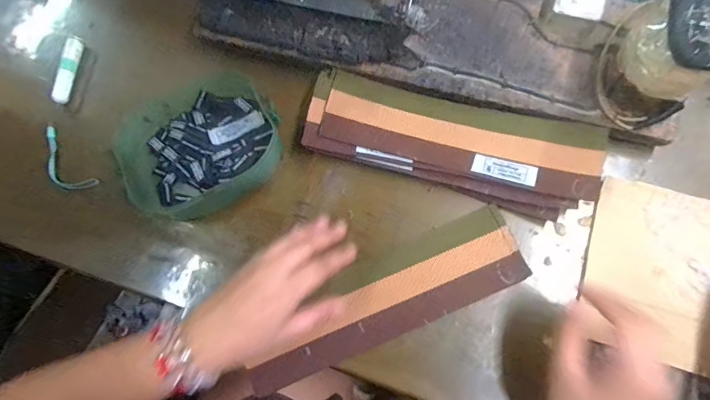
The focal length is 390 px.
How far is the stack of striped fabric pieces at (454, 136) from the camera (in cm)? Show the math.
Opposite edges: (306, 114), (601, 180)
True span ≈ 30.4 cm
Span in pixels = √((601 − 306)² + (180 − 114)²) = 302 px
Distance from the camera = focal length × true span / span in pixels = 390 × 30.4 / 302 = 39.3 cm
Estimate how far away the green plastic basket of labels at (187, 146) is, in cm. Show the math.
Opposite edges: (124, 185), (277, 115)
True span ≈ 18.0 cm
Span in pixels = √((277 − 124)² + (185 − 115)²) = 168 px
Distance from the camera = focal length × true span / span in pixels = 390 × 18.0 / 168 = 41.8 cm
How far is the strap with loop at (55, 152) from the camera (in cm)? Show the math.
Opposite edges: (46, 126), (96, 186)
True span ≈ 8.9 cm
Span in pixels = √((96 − 46)² + (186 − 126)²) = 78 px
Distance from the camera = focal length × true span / span in pixels = 390 × 8.9 / 78 = 44.5 cm
